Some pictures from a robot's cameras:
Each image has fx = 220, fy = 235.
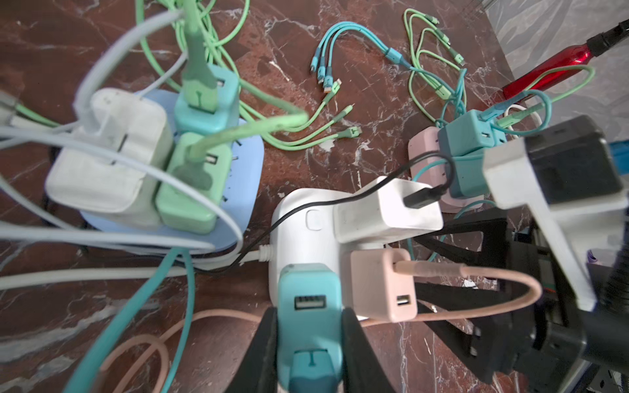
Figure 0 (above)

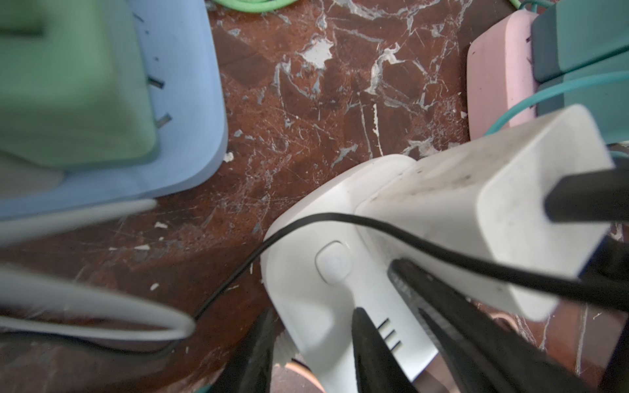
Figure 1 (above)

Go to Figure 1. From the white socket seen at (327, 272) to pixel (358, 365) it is 3.3 cm.
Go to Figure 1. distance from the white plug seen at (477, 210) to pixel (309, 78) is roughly 11.1 cm
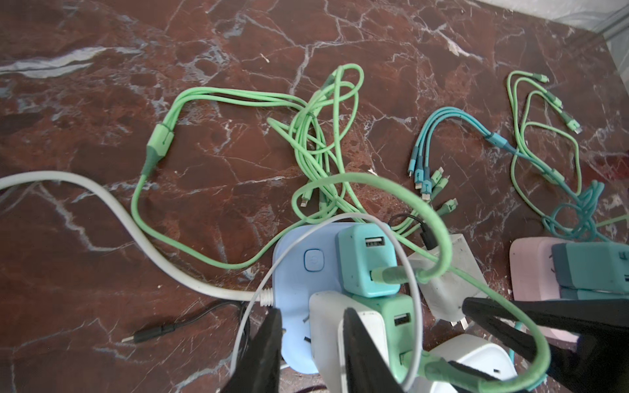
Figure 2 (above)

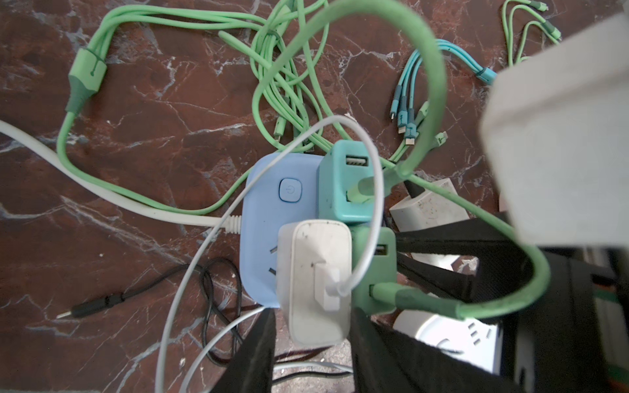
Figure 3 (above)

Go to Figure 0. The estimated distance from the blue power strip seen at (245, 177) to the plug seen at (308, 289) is 10.1 cm.
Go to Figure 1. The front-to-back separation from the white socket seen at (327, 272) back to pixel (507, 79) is 4.7 cm.
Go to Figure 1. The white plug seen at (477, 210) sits 4.6 cm from the camera.
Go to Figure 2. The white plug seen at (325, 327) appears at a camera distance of 12.5 cm.
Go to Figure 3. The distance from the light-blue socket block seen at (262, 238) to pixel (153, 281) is 8.2 cm.
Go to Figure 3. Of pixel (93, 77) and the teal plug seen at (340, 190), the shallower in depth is the teal plug seen at (340, 190).
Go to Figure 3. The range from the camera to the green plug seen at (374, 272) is 11.0 cm.
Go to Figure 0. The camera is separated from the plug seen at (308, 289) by 8.7 cm.
